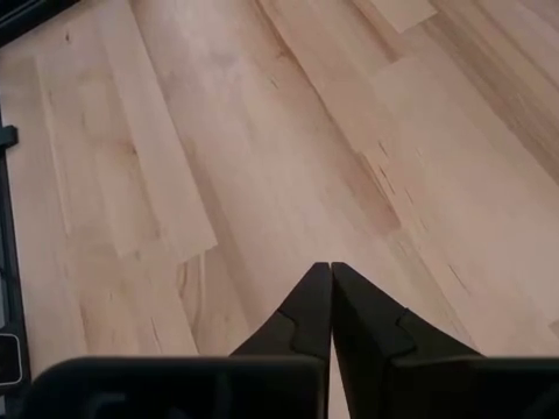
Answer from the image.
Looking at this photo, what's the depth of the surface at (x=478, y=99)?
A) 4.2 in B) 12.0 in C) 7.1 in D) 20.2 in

B

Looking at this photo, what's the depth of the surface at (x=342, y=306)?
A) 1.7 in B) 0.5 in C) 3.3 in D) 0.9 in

C

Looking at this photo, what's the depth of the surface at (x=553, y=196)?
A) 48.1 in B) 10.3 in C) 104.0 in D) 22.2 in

B

